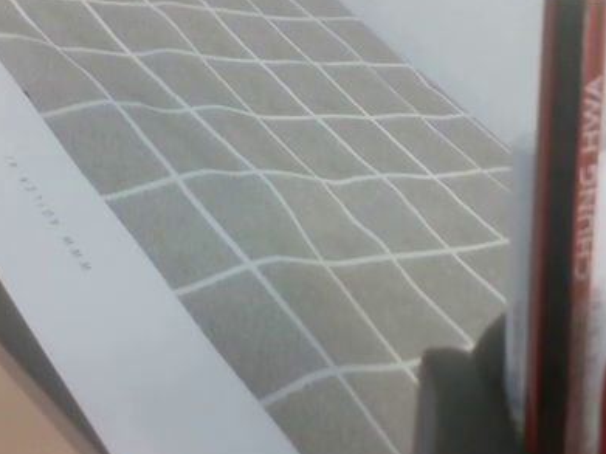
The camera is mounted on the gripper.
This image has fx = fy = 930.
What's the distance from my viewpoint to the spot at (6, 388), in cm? 20.1 cm from the camera.
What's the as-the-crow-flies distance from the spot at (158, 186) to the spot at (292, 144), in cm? About 9.0 cm apart.
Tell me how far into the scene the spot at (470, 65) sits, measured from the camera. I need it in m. It's about 0.533 m away.
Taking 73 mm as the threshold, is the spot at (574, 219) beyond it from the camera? Yes
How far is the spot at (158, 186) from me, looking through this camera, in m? Estimated at 0.324 m.
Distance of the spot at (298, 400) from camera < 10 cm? No
